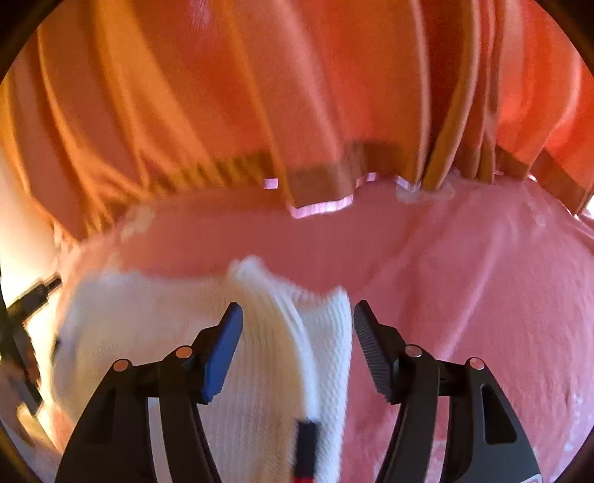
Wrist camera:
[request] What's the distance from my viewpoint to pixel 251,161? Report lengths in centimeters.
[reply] About 36.8 cm.
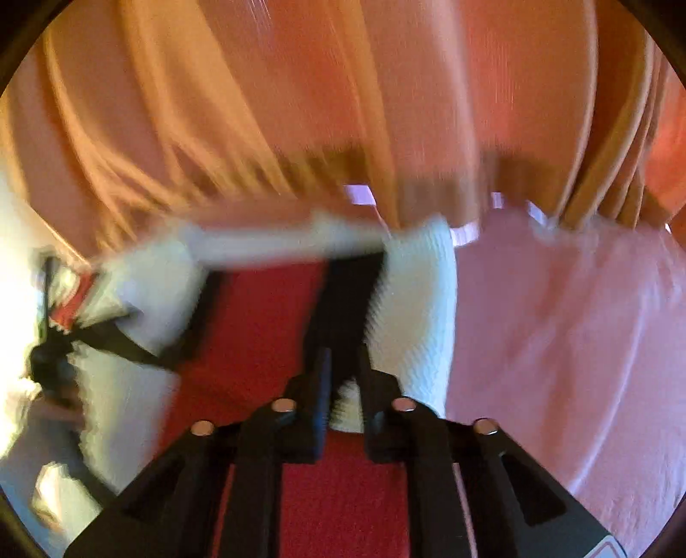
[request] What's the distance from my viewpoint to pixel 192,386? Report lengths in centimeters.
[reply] About 17.9 cm.
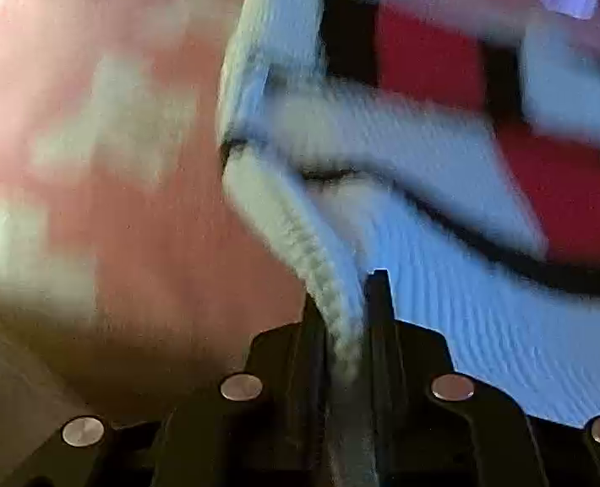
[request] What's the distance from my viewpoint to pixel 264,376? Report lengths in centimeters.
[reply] About 8.7 cm.
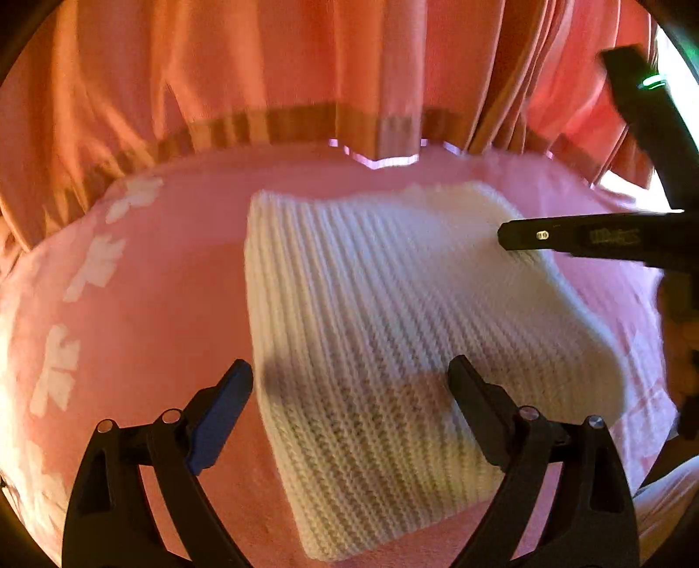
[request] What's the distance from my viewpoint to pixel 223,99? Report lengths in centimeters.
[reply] About 28.3 cm.
